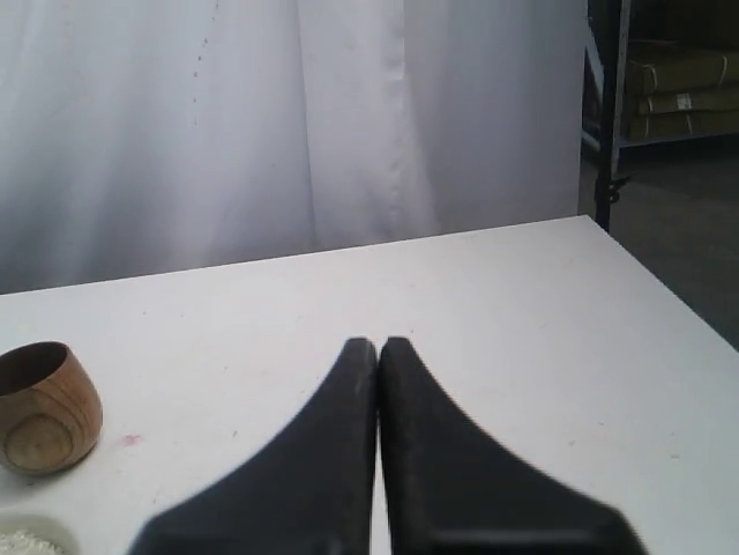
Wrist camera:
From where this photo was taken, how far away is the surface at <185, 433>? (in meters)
About 0.433 meters.

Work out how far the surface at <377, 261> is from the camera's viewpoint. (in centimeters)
About 66.5 centimeters.

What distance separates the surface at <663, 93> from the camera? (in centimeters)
About 259.4 centimeters.

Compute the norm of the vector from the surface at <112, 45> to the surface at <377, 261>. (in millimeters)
About 483 millimeters.

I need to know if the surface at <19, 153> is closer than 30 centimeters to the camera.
No.

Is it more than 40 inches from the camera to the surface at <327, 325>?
No.

